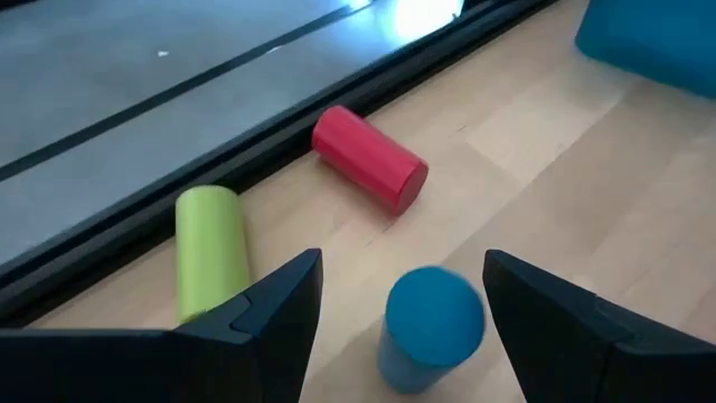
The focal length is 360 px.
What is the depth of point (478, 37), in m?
0.273
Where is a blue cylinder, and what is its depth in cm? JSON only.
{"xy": [431, 335], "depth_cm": 10.2}
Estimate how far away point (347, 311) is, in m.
0.163
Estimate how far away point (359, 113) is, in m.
0.226
